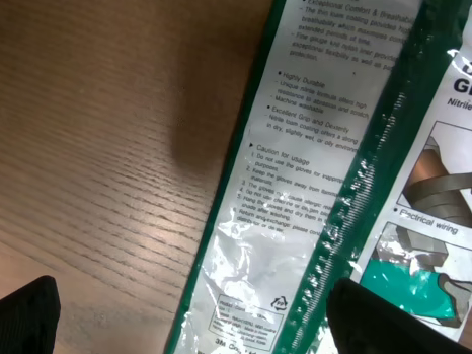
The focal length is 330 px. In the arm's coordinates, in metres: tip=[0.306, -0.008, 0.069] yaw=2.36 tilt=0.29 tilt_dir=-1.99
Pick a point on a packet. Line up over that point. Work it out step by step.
Packet: pixel (401, 229)
Going straight down, the gripper lands at: (205, 214)
Offset right in the picture ≈ 0.091 m
Offset up in the picture ≈ 0.000 m
Picture right, in the arm's axes = (cos(yaw), sin(yaw)) = (cos(2.36), sin(2.36)) = (-0.710, 0.704)
Picture up, in the arm's axes = (-sin(yaw), cos(yaw)) = (-0.704, -0.710)
Move = offset right × picture right + offset up × picture up = 0.091 × (-0.710, 0.704) + 0.000 × (-0.704, -0.710) = (-0.065, 0.064) m
Goal = tip + move = (0.306, -0.008) + (-0.065, 0.064) = (0.241, 0.056) m
Length of the move = √((-0.065)² + 0.064²) = 0.091 m
Already lined up (within 0.02 m)? 0.091 ≥ 0.02, so no
